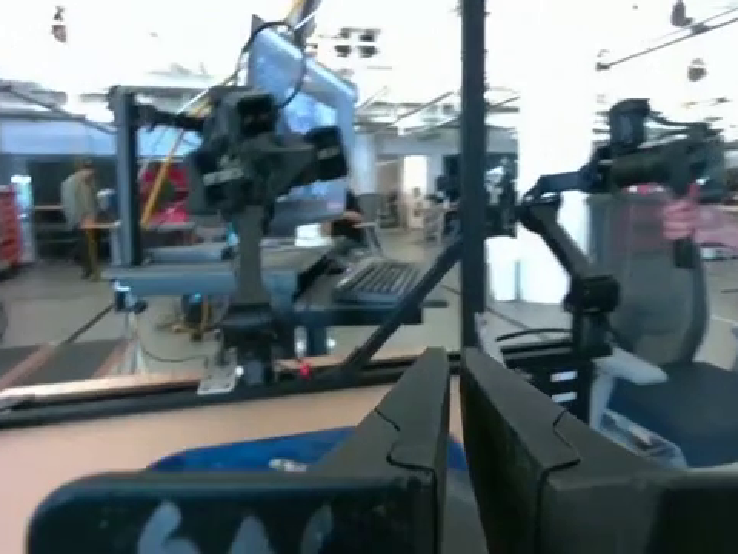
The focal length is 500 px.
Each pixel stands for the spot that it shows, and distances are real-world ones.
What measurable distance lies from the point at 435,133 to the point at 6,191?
3.86 meters

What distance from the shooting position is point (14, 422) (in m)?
0.82

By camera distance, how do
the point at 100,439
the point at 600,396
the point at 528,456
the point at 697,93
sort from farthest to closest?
the point at 697,93 > the point at 600,396 > the point at 100,439 > the point at 528,456

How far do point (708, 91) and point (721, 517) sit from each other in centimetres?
542.9

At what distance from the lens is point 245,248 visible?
786 millimetres

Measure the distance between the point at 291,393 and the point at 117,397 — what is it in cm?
30.7

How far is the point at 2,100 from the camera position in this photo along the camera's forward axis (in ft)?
14.74

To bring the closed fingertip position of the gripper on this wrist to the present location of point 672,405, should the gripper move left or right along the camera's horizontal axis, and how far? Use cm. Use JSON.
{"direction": "right", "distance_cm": 84.8}

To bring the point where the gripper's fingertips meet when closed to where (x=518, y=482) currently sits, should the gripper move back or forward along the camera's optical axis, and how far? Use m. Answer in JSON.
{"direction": "back", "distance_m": 0.043}

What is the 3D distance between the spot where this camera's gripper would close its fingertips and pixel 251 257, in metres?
0.71

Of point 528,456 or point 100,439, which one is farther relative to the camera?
point 100,439

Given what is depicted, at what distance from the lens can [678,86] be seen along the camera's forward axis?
4.29m

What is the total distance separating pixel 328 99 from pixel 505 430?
4.481 ft

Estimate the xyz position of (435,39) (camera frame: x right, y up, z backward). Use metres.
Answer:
(0.579, 2.039, -4.241)

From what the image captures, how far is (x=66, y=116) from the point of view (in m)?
4.56

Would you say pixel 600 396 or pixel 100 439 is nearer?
pixel 100 439

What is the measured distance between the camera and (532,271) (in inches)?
174.09

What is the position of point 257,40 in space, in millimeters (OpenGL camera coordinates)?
(-204, 436, -937)

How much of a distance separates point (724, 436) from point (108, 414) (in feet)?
4.57

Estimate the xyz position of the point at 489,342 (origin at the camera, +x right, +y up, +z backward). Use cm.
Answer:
(20.3, -10.9, -81.9)

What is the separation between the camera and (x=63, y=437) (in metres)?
0.76

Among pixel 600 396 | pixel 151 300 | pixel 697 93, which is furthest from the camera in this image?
pixel 697 93

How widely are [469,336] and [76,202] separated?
16.079 feet

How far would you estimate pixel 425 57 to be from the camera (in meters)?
4.31

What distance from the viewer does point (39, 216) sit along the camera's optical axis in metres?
4.76

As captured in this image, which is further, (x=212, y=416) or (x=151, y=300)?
(x=151, y=300)

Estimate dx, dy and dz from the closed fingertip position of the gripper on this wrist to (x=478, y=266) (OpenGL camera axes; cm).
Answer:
(17.0, 3.7, -73.3)
